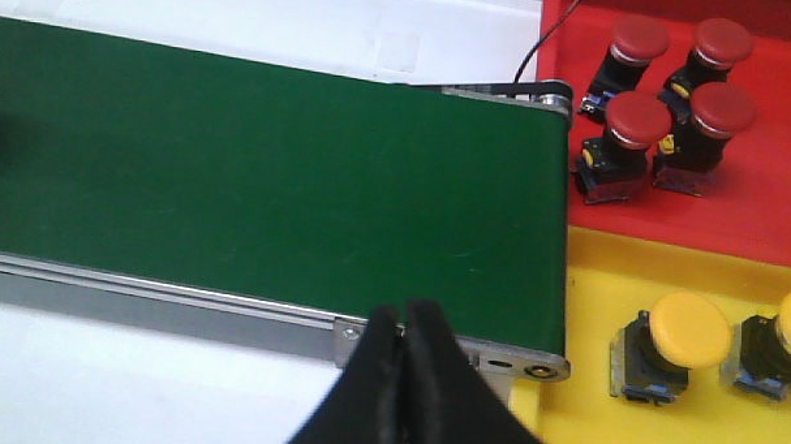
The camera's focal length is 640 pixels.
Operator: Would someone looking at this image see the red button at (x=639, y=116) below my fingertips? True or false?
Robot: False.
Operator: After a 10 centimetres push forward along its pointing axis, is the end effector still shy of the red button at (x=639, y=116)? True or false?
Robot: true
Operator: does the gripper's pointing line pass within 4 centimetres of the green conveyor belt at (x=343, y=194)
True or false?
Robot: false
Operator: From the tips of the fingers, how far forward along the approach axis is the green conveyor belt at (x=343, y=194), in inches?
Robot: About 8.6 inches.
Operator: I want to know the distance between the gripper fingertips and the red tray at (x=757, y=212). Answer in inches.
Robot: 15.5 inches in a straight line.
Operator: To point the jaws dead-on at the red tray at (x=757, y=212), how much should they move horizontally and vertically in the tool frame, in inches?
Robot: Aligning the claw with the red tray at (x=757, y=212) in the gripper's frame takes 9.2 inches right and 4.0 inches down.
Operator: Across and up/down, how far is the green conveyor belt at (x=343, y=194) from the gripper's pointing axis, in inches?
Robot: Shift 1.3 inches left and 2.2 inches down.
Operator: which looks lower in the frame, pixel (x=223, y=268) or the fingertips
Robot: The fingertips are lower in the frame.
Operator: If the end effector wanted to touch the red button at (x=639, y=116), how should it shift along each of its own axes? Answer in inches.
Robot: You'd move 5.3 inches right, 1.0 inches down and 10.4 inches forward.
